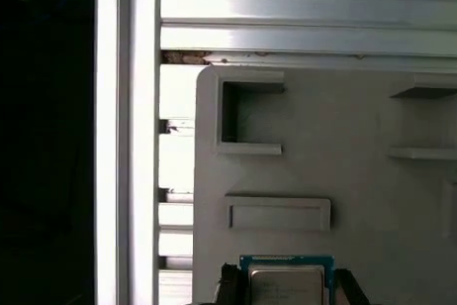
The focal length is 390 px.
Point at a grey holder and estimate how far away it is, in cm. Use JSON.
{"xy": [440, 119], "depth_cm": 21.3}
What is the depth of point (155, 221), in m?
0.23
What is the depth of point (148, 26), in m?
0.22
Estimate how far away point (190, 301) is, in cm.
23.1
